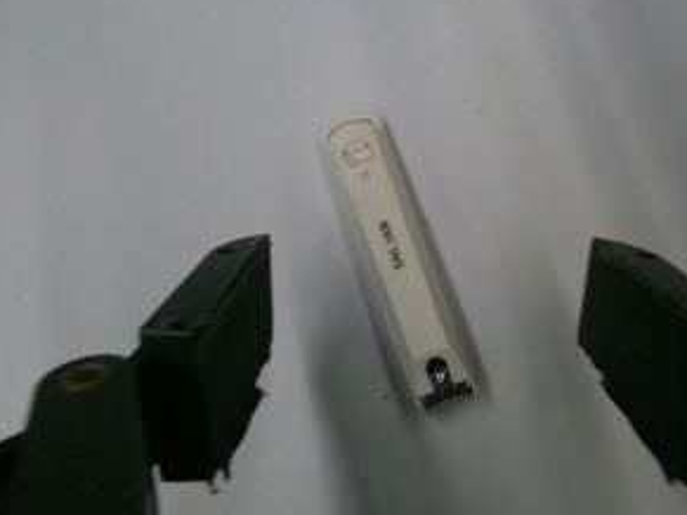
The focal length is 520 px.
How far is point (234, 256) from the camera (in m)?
0.085
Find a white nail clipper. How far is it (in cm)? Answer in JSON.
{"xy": [407, 291], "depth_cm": 11.1}
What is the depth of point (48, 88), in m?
0.150
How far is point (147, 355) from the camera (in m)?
0.065
